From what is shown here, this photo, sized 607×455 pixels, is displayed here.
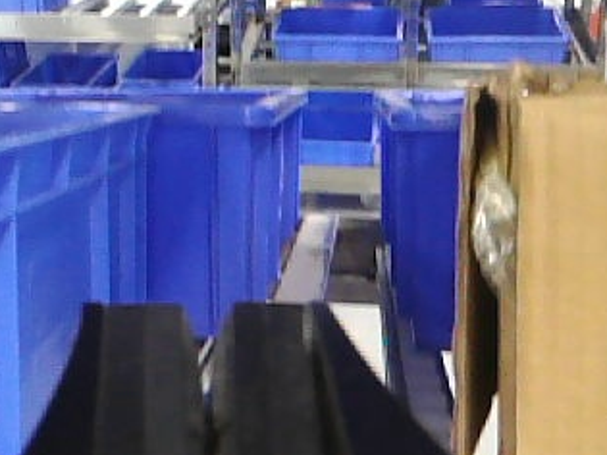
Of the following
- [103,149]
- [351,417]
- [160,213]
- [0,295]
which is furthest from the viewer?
[160,213]

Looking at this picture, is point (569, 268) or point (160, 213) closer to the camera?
point (569, 268)

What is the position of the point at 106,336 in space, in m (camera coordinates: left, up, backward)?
(0.022, -0.012, -0.108)

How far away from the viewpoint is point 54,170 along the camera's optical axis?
43.2cm

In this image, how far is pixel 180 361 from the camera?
0.104m

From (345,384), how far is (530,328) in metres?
0.259

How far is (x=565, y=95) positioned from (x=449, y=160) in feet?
1.038

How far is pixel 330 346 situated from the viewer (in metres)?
0.107

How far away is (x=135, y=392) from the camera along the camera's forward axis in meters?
0.099

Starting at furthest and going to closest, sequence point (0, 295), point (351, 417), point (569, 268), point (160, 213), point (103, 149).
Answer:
point (160, 213), point (103, 149), point (0, 295), point (569, 268), point (351, 417)

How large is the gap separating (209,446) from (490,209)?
0.880ft

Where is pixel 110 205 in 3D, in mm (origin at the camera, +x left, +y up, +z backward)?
(110, 13, -541)

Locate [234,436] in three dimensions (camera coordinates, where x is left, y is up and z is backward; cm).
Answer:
(0.7, -2.0, -9.5)

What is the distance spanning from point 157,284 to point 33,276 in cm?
25.1

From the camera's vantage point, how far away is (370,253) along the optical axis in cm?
108.2

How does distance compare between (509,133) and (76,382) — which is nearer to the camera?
(76,382)

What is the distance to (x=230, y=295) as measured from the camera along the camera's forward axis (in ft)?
2.265

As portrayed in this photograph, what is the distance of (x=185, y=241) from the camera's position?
672 mm

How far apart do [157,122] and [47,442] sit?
0.571 m

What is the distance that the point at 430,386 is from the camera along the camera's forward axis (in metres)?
0.633

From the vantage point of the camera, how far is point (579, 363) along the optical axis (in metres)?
0.348

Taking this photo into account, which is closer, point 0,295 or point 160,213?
point 0,295

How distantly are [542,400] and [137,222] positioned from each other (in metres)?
0.326
